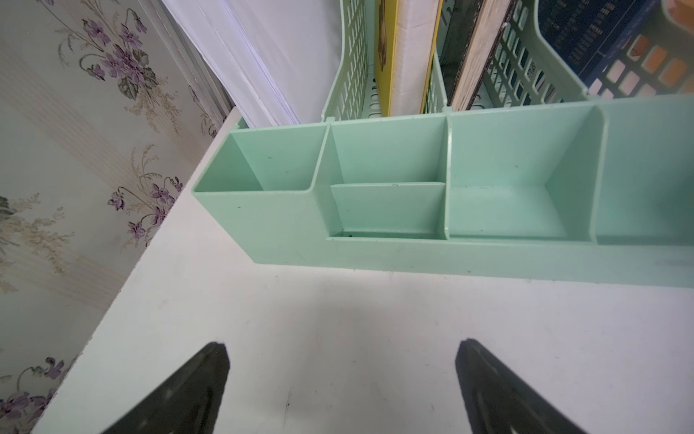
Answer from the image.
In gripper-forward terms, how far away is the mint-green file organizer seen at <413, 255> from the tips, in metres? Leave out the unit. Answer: 0.077
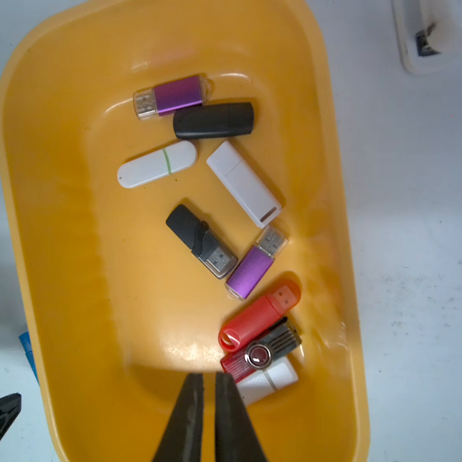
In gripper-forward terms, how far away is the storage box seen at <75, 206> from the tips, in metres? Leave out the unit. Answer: 0.111
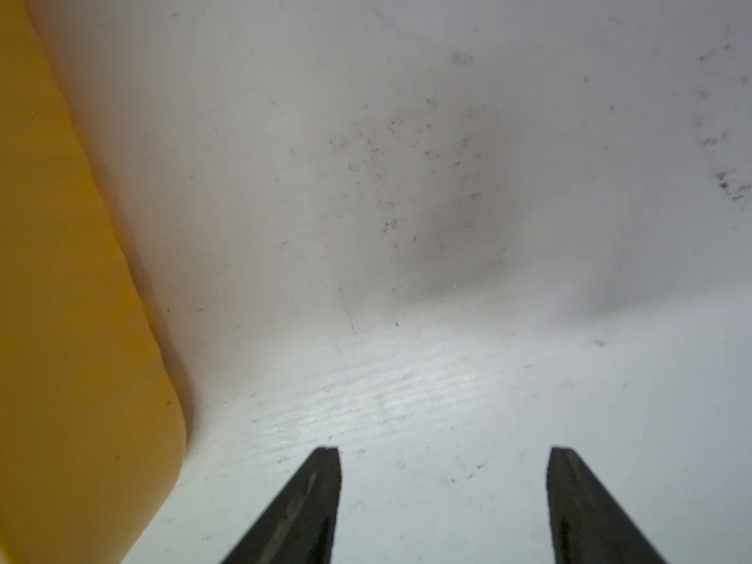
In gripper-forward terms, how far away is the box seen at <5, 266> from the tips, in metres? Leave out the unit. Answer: 0.011
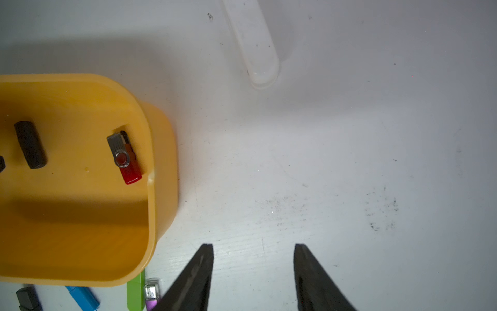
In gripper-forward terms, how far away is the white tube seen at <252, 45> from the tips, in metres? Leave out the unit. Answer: 0.111
